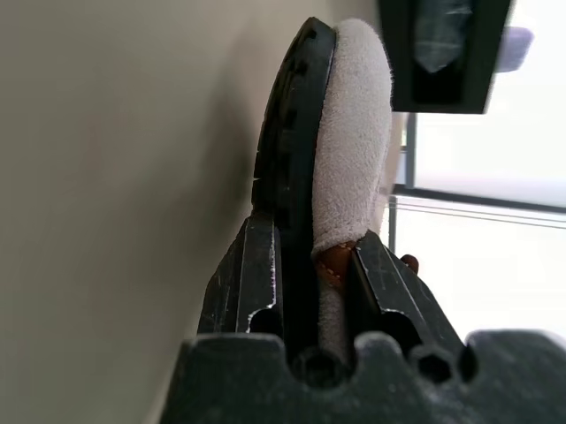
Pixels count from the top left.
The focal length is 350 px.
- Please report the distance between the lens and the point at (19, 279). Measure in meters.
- 0.069 meters
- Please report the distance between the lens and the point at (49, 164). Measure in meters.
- 0.070 meters
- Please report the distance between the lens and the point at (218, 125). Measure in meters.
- 0.112 meters
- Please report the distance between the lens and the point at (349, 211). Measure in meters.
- 0.080 meters
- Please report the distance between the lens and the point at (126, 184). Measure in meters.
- 0.086 meters
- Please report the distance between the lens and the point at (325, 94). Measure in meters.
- 0.092 meters
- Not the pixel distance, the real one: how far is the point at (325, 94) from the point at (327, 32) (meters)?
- 0.021 meters
